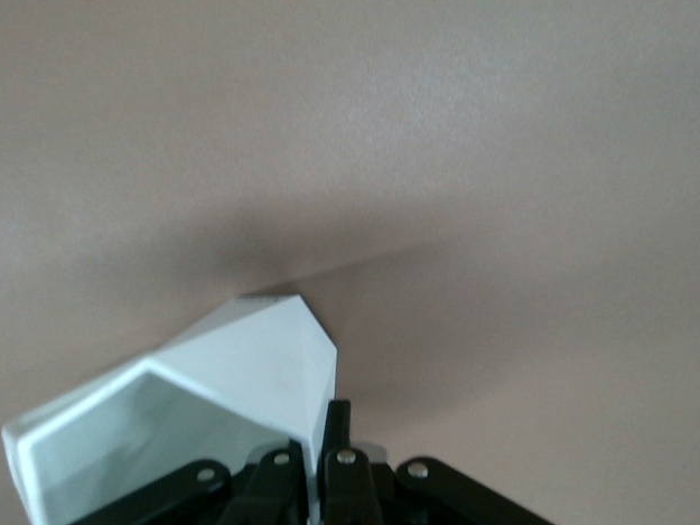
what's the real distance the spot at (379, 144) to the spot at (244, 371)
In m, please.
Just about 0.105 m.
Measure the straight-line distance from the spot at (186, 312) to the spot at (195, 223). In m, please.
Just about 0.042 m.
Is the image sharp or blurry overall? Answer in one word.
Blurry
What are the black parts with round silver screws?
The gripper's fingers
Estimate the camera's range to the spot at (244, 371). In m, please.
The depth is 0.139 m.
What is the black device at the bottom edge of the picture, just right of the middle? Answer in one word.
Gripper
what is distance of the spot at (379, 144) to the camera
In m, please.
About 0.182 m from the camera.
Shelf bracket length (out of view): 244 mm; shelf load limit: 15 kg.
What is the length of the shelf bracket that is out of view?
The shelf bracket is 244 mm long.
